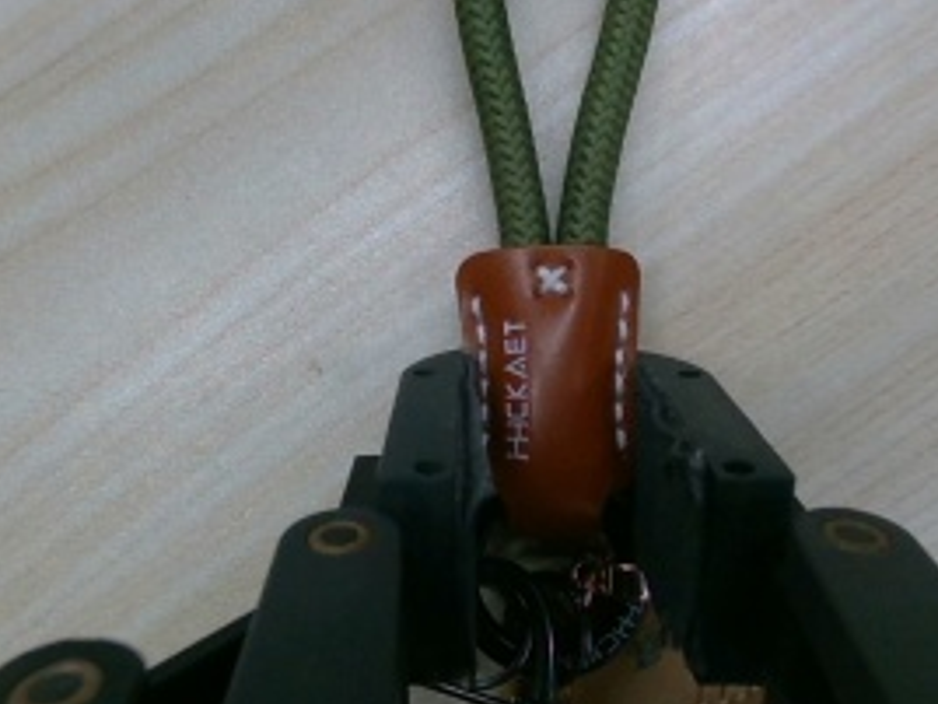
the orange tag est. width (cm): 1.8
